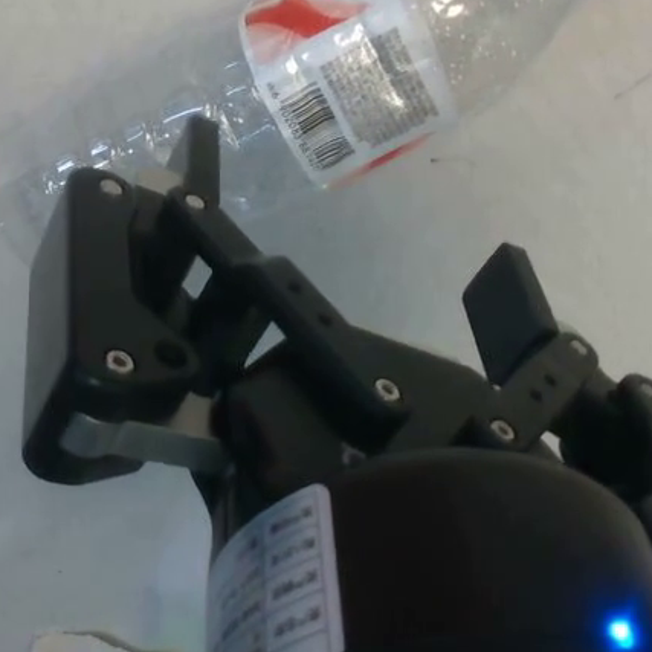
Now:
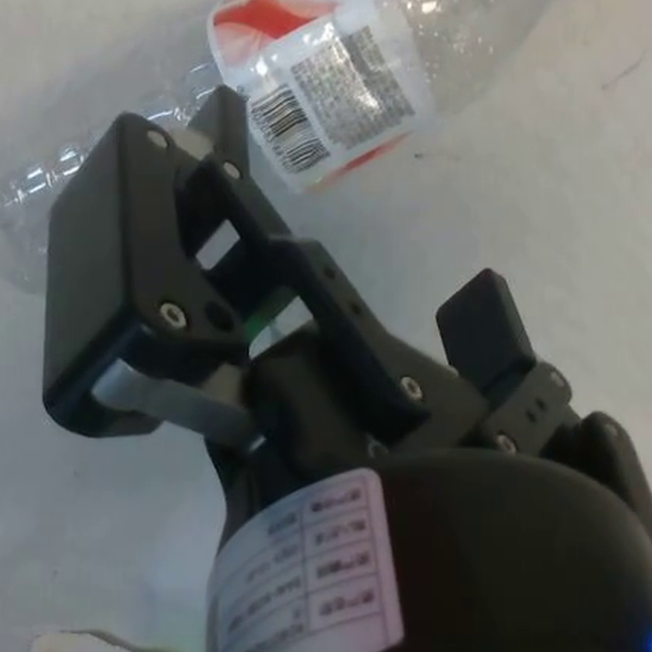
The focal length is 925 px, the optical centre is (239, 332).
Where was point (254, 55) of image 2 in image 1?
[285, 54]
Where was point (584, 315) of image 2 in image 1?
[592, 321]
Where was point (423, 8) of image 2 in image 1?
[450, 11]
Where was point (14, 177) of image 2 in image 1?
[44, 170]
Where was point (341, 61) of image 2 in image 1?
[369, 61]
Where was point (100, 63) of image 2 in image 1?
[129, 62]
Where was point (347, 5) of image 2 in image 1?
[376, 7]
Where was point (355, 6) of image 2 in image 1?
[384, 8]
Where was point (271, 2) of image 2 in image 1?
[302, 3]
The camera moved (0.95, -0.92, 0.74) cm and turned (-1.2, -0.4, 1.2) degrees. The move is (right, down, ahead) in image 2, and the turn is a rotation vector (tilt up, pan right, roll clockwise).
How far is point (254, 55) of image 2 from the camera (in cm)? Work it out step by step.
Same point in image 1: (285, 54)
Lens distortion: small
With the camera's turn undone = (285, 54) rotated by (1.2, 0.4, -1.2) degrees = (286, 32)
Disparity in x = 286 - 254 = 32 px
Pixels from centre = 286 - 239 = 47 px
Depth = (focal length * move right - pixels from centre * move ahead) / disparity = (925 * 0.95 - 47 * 0.74) / 32 = (878.75 - 34.78) / 32 = 843.97 / 32 = 26.4 cm
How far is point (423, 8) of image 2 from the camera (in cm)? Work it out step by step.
Same point in image 1: (450, 11)
Lens distortion: small
With the camera's turn undone = (450, 11) rotated by (1.2, 0.4, -1.2) degrees = (451, -16)
Disparity in x = 451 - 423 = 28 px
Pixels from centre = 451 - 239 = 212 px
Depth = (focal length * move right - pixels from centre * move ahead) / disparity = (925 * 0.95 - 212 * 0.74) / 28 = (878.75 - 156.88) / 28 = 721.87 / 28 = 25.8 cm
